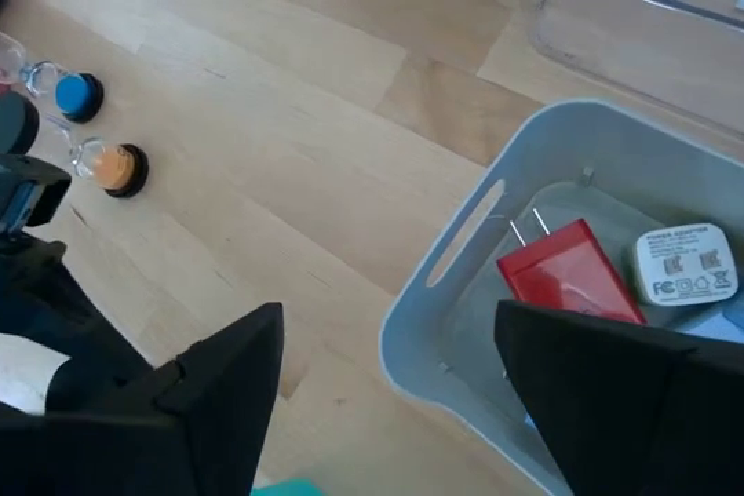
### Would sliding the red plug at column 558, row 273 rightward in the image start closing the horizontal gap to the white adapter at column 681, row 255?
yes

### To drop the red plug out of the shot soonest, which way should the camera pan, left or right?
left

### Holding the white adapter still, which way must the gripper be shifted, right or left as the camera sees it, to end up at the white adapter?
right

